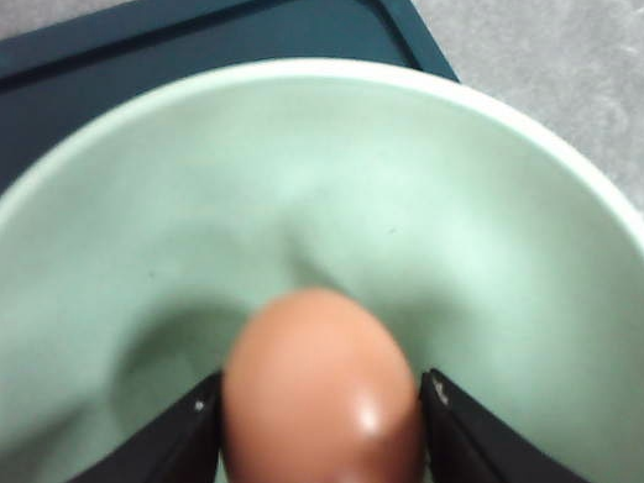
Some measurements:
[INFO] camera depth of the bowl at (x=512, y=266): 13.2 cm
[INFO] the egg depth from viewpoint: 9.7 cm
